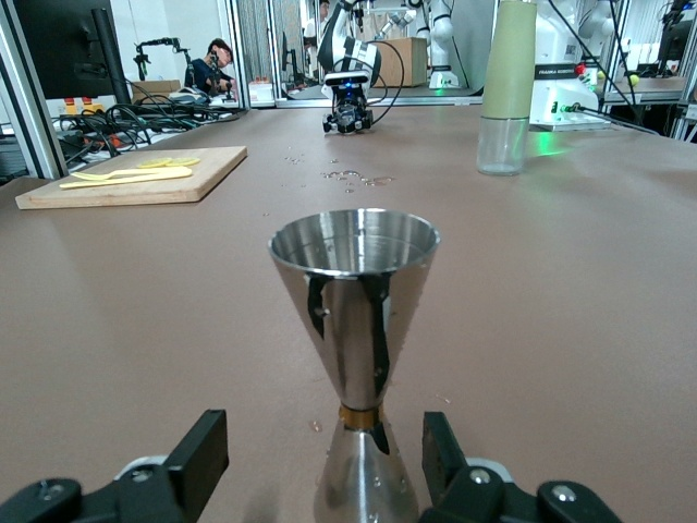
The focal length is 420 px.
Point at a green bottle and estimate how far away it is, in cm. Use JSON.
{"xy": [510, 83], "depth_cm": 59.2}
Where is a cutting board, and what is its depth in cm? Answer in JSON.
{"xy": [163, 192], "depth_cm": 55.5}
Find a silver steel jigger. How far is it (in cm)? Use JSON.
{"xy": [355, 327], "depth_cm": 11.1}
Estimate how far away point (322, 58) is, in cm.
109.9
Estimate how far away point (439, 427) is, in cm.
13.9
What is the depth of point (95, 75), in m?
1.273
